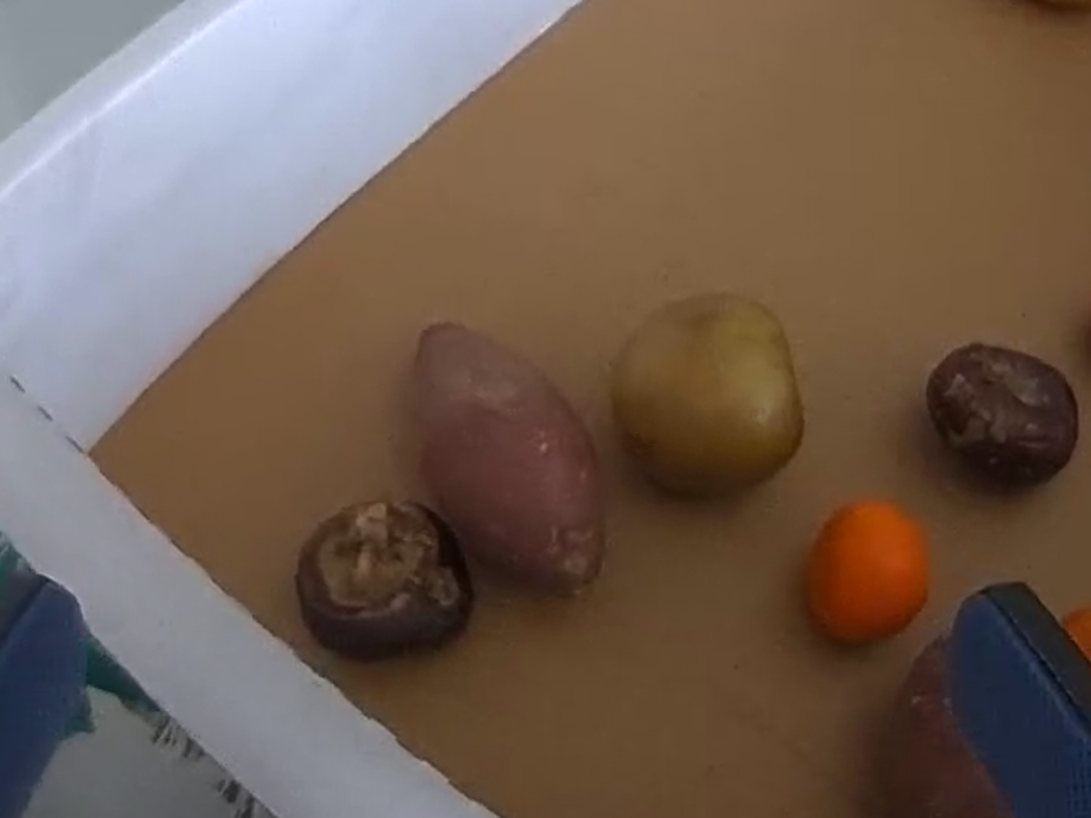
**Please report the distance between the lens and the sweet potato at (509, 463).**
23.3 cm.

**Compute the norm of the vector from the white box at (151, 195) to the sweet potato at (509, 463).**
11.1 cm.

**At what distance from the camera does the white box at (151, 195) appear?**
25.1 cm.

**Looking at the picture, what's the actual width of the sweet potato at (509, 463)?**
4.0 cm.

**Along the viewing direction, how far away is the dark brown wrinkled fruit at (387, 585)?**
22.6 cm.

**Does the dark brown wrinkled fruit at (387, 585) stretch wider than 1.7 cm? Answer yes or no.**
Yes.

